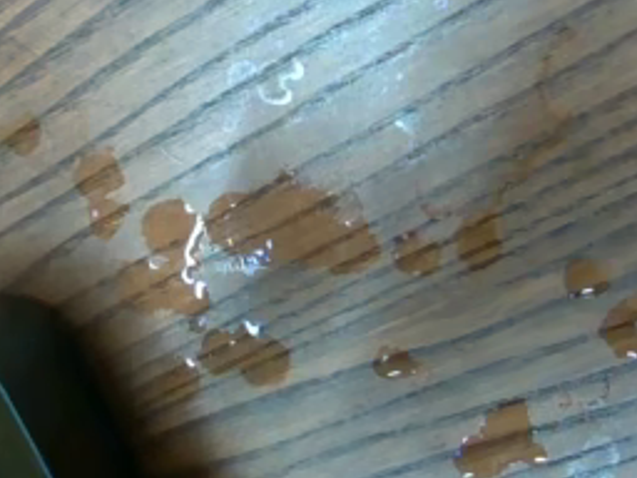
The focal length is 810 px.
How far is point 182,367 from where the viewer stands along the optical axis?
7.78 inches

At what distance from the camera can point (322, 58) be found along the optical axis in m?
0.176

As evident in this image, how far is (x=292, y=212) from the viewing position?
0.185 metres

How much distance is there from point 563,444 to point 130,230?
0.111m

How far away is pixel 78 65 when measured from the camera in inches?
7.28

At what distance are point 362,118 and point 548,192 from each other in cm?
4.3

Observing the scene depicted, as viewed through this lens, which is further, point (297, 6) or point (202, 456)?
point (202, 456)

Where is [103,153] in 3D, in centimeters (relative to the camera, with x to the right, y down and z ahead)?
(-5.1, -2.0, 18.9)

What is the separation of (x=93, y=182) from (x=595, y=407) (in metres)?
0.126

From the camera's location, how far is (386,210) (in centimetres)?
18.1

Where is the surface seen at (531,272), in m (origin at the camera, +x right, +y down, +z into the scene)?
(0.046, 0.007, 0.180)

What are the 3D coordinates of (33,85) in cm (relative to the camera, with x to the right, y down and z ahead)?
(-6.8, -3.7, 18.8)

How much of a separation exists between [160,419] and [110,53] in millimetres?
90

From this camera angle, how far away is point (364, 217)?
18.2 centimetres

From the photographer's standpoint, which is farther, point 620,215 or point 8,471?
point 8,471

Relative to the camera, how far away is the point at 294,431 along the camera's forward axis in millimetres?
197

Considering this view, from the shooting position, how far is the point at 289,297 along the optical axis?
7.46 inches

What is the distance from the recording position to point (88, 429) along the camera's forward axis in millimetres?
184

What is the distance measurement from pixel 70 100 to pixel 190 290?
0.174 feet

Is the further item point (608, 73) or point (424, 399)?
point (424, 399)
